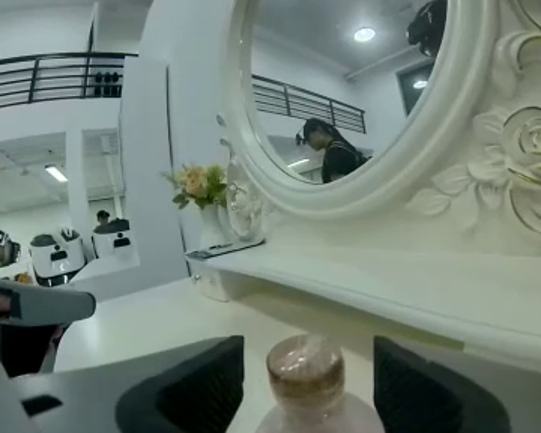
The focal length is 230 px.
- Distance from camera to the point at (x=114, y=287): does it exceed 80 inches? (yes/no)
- No.
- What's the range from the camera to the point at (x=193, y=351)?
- About 7.8 centimetres.
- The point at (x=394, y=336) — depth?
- About 20.9 centimetres.
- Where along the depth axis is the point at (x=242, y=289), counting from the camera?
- About 42.6 centimetres.
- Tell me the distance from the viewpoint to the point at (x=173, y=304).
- About 44.8 centimetres.
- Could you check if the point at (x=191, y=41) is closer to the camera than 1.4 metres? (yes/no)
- Yes.
